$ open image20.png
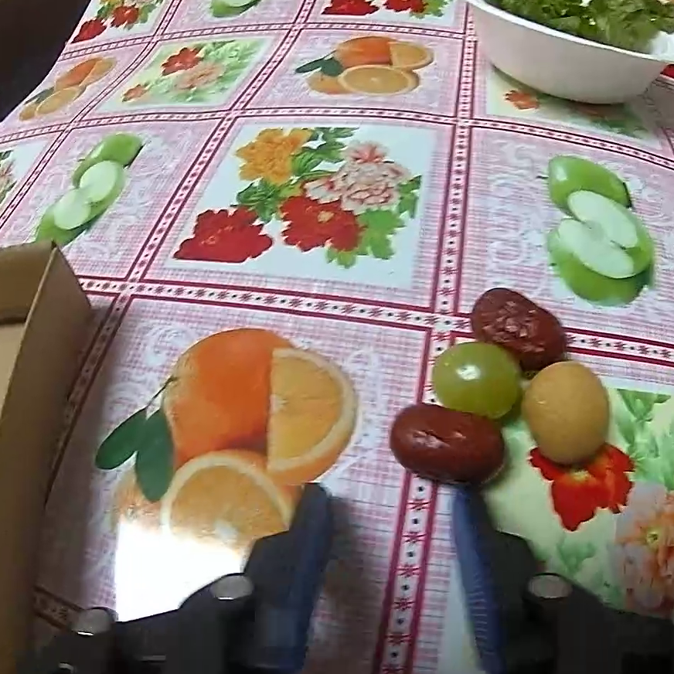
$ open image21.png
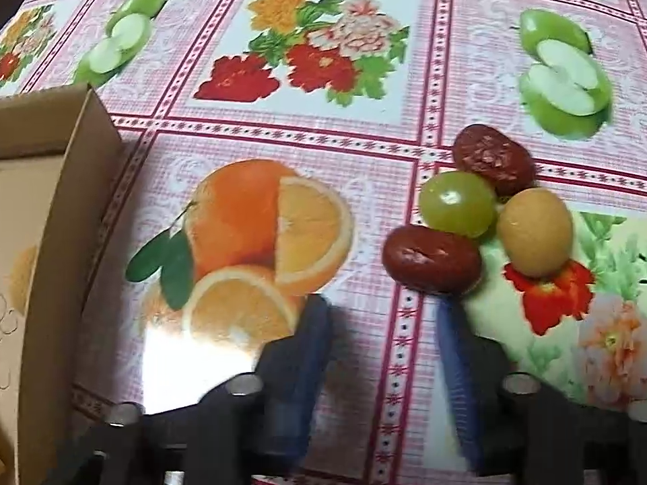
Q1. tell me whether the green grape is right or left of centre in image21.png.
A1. Right.

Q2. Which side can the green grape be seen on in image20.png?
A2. Right.

